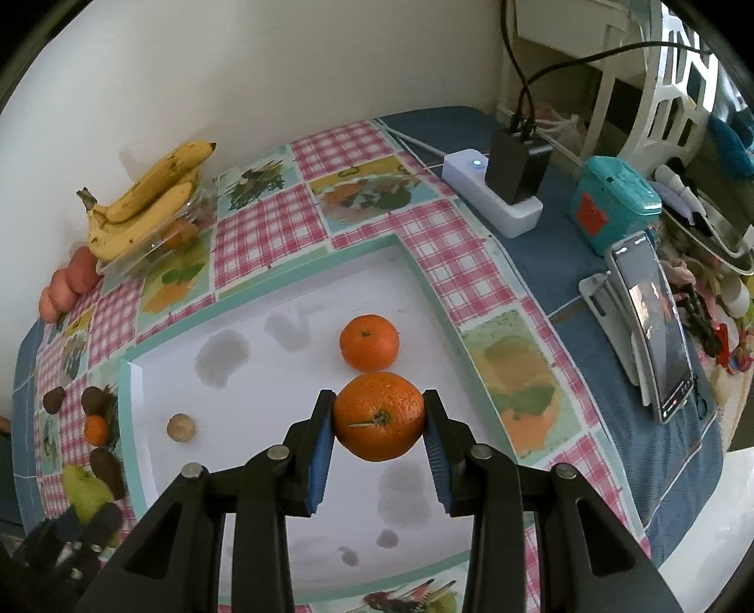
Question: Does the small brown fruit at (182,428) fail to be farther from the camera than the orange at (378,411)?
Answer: No

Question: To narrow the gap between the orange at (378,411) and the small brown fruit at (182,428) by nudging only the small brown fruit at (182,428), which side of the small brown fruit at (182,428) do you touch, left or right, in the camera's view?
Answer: Left

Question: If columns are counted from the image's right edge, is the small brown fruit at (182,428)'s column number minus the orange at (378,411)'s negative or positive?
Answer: Positive

